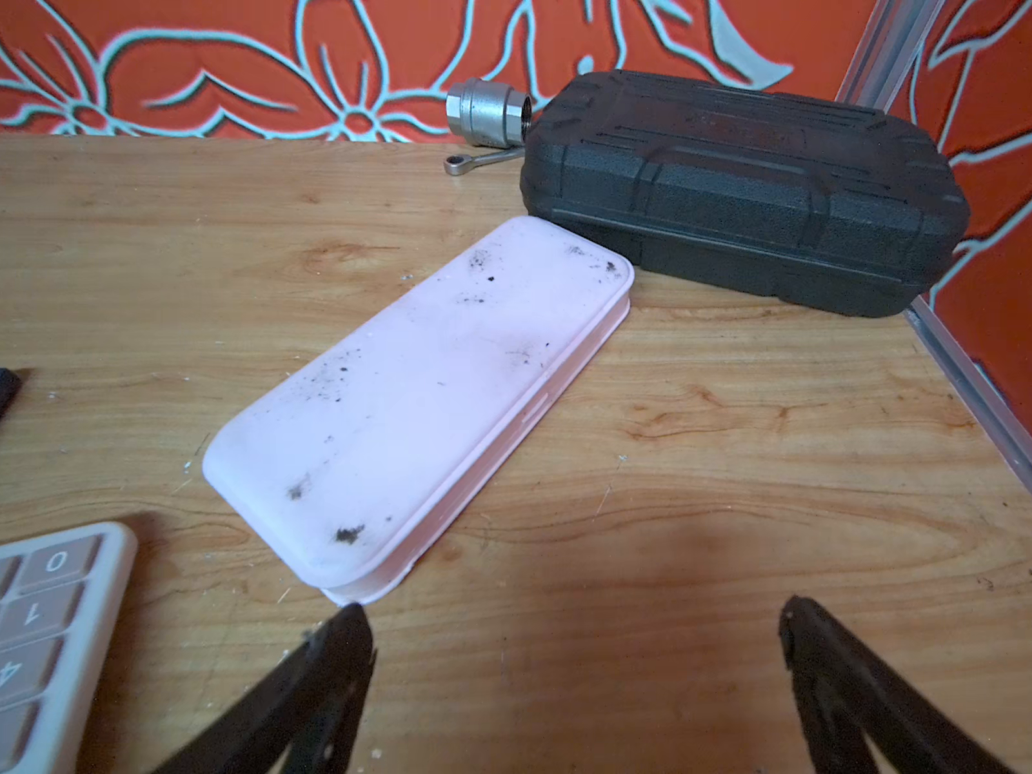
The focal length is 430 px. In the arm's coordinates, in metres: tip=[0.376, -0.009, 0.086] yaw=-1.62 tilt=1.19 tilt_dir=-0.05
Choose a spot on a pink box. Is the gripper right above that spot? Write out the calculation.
Pink box: at (359, 455)
Spot straight below the gripper: (570, 681)
Gap right in the image: about -0.081 m
Gap up in the image: about 0.063 m
Image right, in the arm's axes = (cos(yaw), sin(yaw)) = (cos(-1.62), sin(-1.62)) = (-0.049, -0.999)
Image up, in the arm's axes = (-sin(yaw), cos(yaw)) = (0.999, -0.049)
Move = gap right * image right + gap up * image up = -0.081 * (-0.049, -0.999) + 0.063 * (0.999, -0.049) = (0.067, 0.078) m
Target = tip + move = (0.376, -0.009) + (0.067, 0.078) = (0.443, 0.069) m
Distance to move = sqrt(0.067^2 + 0.078^2) = 0.103 m
Lined up (within 0.02 m)? 0.103 >= 0.02, so no
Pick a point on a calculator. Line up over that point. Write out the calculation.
Calculator: at (71, 571)
Spot straight below the gripper: (570, 681)
Gap right in the image: about -0.170 m
Gap up in the image: about 0.027 m
Image right, in the arm's axes = (cos(yaw), sin(yaw)) = (cos(-1.62), sin(-1.62)) = (-0.049, -0.999)
Image up, in the arm's axes = (-sin(yaw), cos(yaw)) = (0.999, -0.049)
Move = gap right * image right + gap up * image up = -0.170 * (-0.049, -0.999) + 0.027 * (0.999, -0.049) = (0.035, 0.169) m
Target = tip + move = (0.376, -0.009) + (0.035, 0.169) = (0.411, 0.160) m
Distance to move = sqrt(0.035^2 + 0.169^2) = 0.173 m
Lined up already (within 0.02 m)? 0.173 >= 0.02, so no
